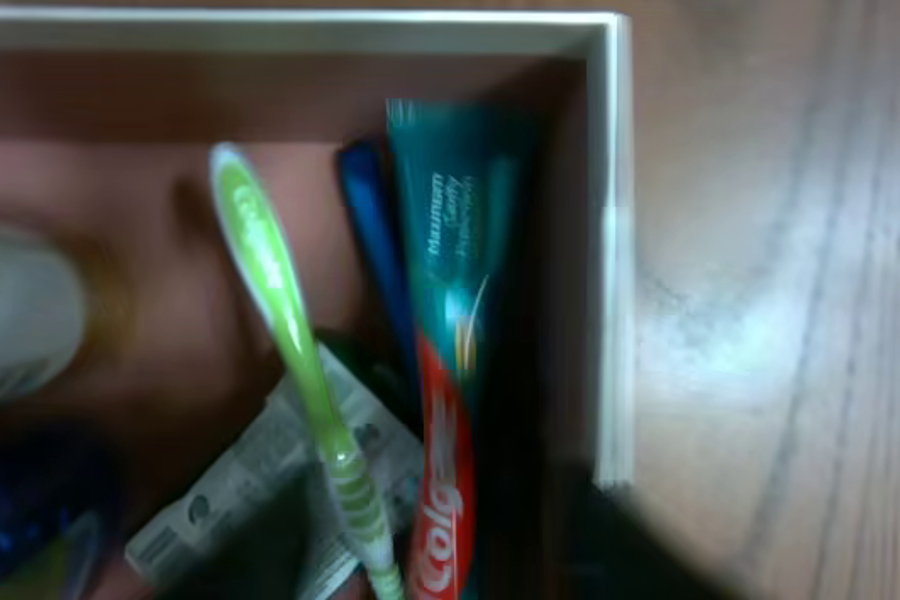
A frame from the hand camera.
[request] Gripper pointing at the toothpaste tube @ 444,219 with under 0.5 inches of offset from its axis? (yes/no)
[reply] No
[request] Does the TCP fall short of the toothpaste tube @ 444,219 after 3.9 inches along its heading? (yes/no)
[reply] No
